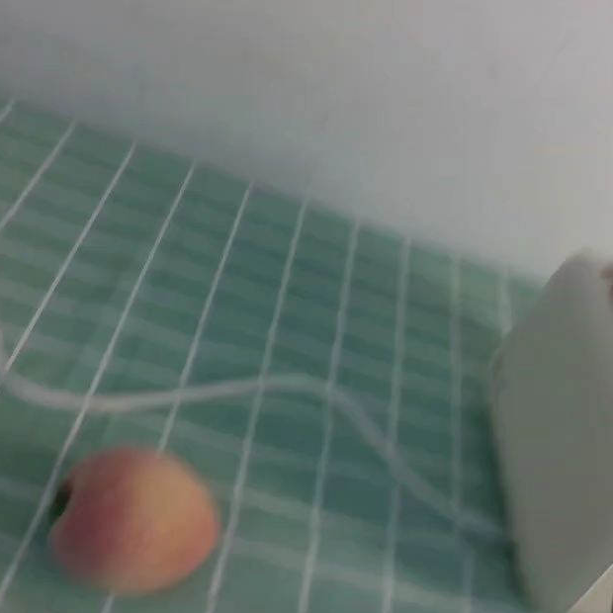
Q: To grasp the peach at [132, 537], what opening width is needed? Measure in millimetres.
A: That'd be about 78 mm.
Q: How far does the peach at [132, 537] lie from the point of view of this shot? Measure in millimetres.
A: 400 mm.
